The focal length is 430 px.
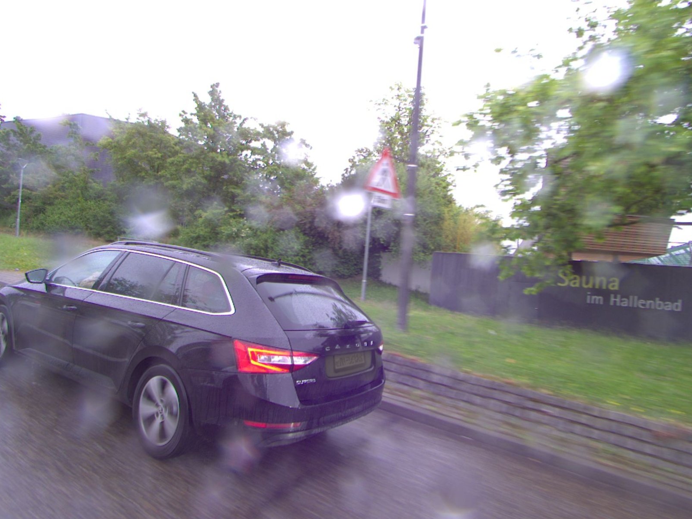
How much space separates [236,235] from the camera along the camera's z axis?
23.6m

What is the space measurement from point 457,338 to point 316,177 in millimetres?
20068

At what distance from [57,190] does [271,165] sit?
1533cm

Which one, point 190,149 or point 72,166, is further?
point 72,166

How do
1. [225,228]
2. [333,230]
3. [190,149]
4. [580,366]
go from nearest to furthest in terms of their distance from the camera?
1. [580,366]
2. [333,230]
3. [225,228]
4. [190,149]

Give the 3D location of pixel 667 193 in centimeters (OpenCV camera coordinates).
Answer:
(554, -110, 709)

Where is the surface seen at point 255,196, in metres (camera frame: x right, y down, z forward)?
(-5.20, -3.53, 25.22)

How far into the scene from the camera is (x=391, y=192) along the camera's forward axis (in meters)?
6.64

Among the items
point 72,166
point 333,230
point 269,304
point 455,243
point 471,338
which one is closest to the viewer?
point 269,304

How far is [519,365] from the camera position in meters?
5.31

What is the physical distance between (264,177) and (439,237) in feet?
36.3

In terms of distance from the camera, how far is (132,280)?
370 cm

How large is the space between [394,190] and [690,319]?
1705 cm

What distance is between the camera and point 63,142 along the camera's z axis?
39.3 m

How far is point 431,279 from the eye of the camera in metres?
23.4

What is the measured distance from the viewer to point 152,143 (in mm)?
29965

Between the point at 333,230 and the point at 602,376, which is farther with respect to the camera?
the point at 333,230

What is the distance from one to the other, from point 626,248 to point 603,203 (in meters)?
12.4

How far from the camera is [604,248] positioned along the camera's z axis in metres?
16.4

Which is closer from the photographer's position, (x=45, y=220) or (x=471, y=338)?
(x=471, y=338)

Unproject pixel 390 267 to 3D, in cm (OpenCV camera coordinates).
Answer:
(257, 41, 2437)

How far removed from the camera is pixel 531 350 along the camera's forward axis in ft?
20.2

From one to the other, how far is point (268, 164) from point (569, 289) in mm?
18253
